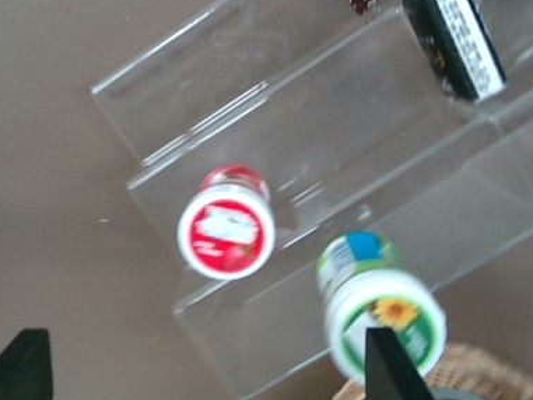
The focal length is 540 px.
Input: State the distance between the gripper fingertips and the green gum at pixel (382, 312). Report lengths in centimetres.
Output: 12.3 centimetres
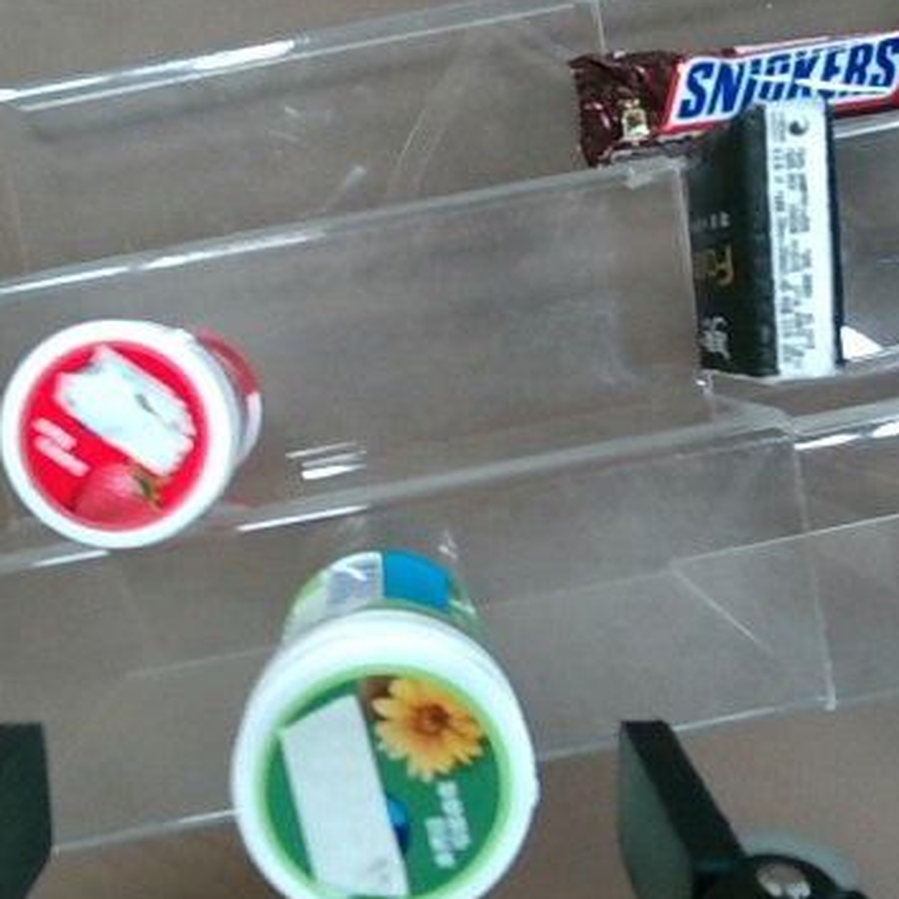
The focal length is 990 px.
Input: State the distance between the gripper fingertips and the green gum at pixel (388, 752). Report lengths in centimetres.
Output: 2.0 centimetres
